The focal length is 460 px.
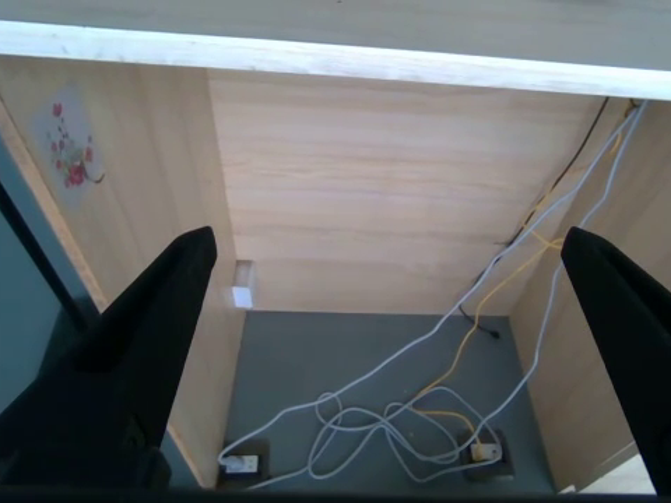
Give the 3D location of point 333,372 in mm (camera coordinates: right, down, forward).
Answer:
(-1, 310, 1207)

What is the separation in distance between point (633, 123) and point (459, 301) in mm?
618

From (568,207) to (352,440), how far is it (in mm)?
719

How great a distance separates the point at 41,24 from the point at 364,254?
37.30 inches

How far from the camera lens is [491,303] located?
1287 millimetres

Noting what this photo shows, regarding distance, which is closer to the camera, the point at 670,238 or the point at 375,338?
the point at 670,238

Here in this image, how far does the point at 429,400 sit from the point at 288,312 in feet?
1.448

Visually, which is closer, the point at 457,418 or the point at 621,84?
the point at 621,84

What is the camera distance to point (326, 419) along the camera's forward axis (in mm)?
1131

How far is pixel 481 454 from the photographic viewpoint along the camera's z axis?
1091mm

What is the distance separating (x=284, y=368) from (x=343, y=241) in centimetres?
36.5

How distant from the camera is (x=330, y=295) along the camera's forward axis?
4.152 feet

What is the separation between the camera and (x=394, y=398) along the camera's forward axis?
3.828ft

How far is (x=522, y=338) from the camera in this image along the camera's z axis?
4.066 feet

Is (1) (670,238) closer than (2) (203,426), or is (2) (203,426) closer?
(1) (670,238)

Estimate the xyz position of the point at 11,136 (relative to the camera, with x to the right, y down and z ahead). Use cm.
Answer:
(-19.2, -6.9, 29.7)

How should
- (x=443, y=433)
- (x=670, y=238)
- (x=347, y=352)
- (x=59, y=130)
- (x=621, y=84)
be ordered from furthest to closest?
1. (x=347, y=352)
2. (x=443, y=433)
3. (x=670, y=238)
4. (x=59, y=130)
5. (x=621, y=84)

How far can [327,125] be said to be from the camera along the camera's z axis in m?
0.888

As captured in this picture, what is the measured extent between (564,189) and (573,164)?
6.4cm

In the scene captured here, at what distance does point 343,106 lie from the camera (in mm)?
861

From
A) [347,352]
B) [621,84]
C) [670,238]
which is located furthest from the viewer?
[347,352]

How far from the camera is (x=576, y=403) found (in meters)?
0.990

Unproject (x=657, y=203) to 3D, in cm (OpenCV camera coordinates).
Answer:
(54.5, -8.1, 77.8)
